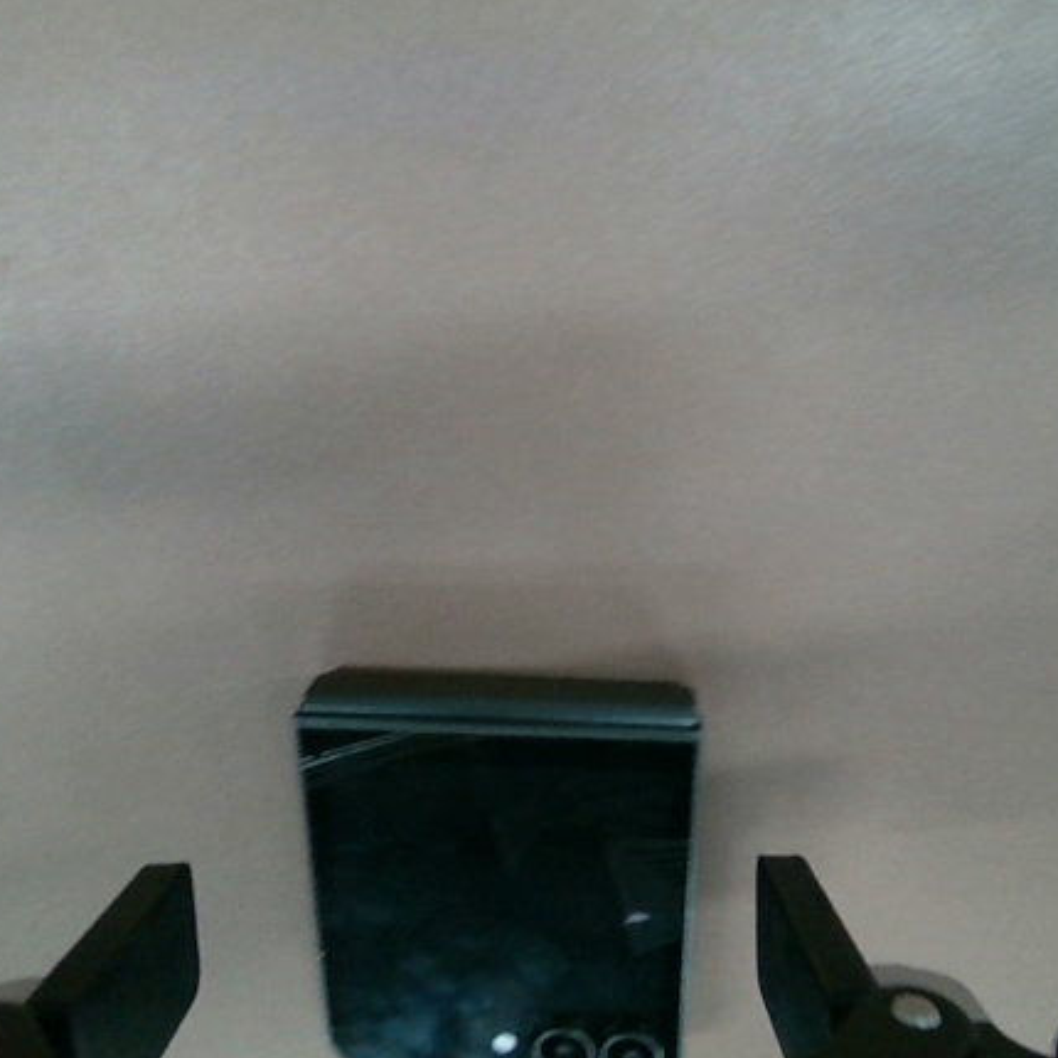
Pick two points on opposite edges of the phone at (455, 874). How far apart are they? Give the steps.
Actual span ≈ 6.9 cm
Edges: (313, 868), (689, 886)
Span in pixels = √((689 − 313)² + (886 − 868)²) = 376 px
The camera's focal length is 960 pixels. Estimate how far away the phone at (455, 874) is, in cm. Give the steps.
Depth = focal length × actual span / span in pixels = 960 × 6.9 / 376 = 17.6 cm
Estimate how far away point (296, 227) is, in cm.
15.7
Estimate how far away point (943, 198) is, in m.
0.149
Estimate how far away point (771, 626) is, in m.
0.172
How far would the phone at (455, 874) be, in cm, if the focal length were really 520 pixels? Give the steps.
Depth = focal length × actual span / span in pixels = 520 × 6.9 / 376 = 9.5 cm
